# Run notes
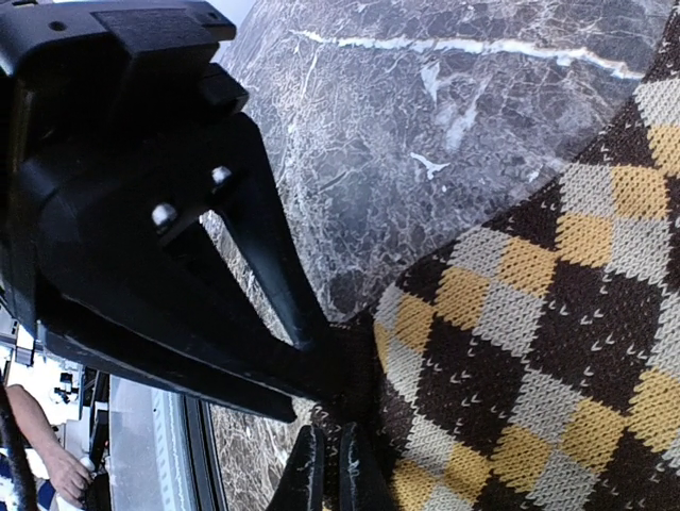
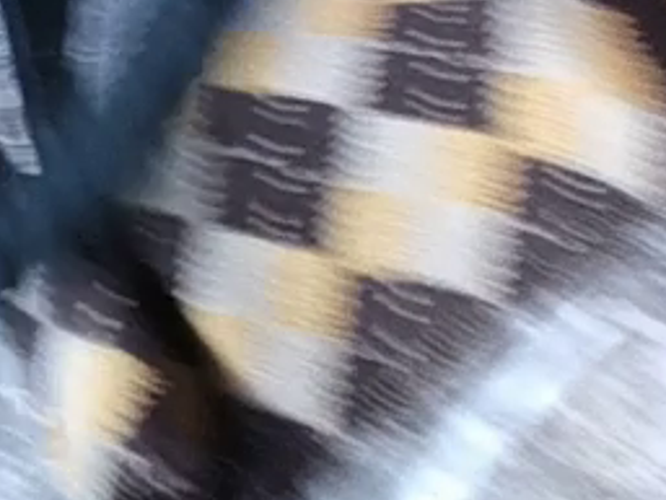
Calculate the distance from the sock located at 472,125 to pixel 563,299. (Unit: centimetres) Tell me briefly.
About 3.2 cm, straight-line.
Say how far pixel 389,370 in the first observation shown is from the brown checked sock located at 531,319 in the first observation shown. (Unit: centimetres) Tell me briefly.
Roughly 3.9 cm in a straight line.
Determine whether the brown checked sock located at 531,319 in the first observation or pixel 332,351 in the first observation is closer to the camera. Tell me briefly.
The nearer one is the brown checked sock located at 531,319 in the first observation.
